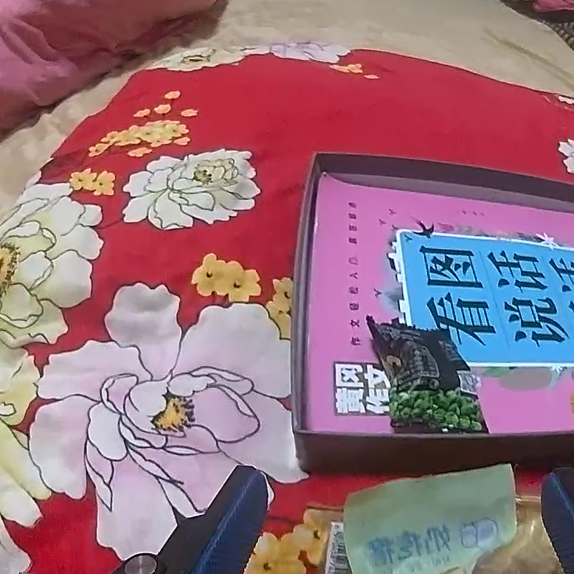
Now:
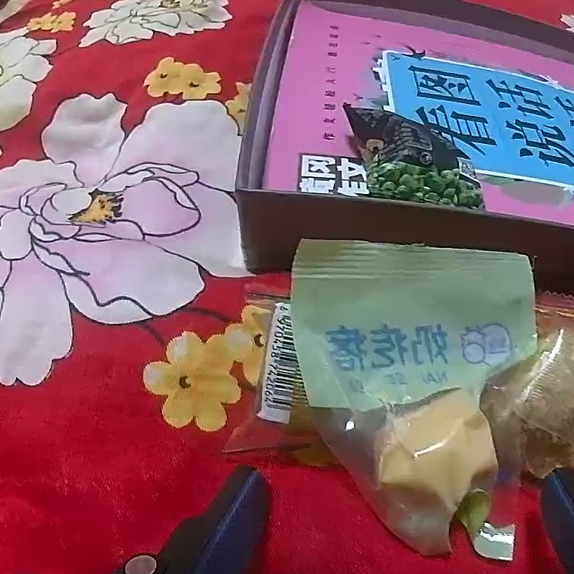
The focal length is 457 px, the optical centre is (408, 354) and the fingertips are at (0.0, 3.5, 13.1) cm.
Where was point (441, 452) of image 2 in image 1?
out of view
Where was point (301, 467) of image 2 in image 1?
out of view
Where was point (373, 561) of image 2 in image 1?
out of view
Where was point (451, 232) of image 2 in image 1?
[454, 456]
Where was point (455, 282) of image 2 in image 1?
[456, 496]
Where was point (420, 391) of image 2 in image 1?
[431, 572]
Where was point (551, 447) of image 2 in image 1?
out of view
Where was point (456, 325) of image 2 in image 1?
[456, 523]
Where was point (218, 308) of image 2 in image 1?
[287, 515]
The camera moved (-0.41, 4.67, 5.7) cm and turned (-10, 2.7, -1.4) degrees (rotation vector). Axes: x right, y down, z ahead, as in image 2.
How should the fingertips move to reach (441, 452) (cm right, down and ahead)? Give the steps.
Match in image 1: out of view, so can't triangulate
Depth by eye ≈ 10.7 cm
Right of the camera = (x - centre x) · depth / focal length = (441 - 408) · 10.7 / 457 = 0.8 cm
Down from the camera = (y - centre y) · depth / focal length = (452 - 354) · 10.7 / 457 = 2.3 cm
Offset = (right, down, depth) - fingertips = (0.8, 2.3, 10.7) - (0.0, 3.5, 13.1) = (0.8, -1.2, -2.4) cm
If I closed now, would that point be between the fingertips? maybe
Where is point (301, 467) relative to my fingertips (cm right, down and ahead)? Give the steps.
Match in image 1: out of view, so can't triangulate
Depth by eye ≈ 12.5 cm
Right of the camera ≈ -3.1 cm
Down from the camera ≈ 3.2 cm
Offset = (right, down, depth) - fingertips = (-3.1, 3.2, 12.5) - (0.0, 3.5, 13.1) = (-3.1, -0.3, -0.6) cm
If I closed now, would that point be between the fingertips? maybe
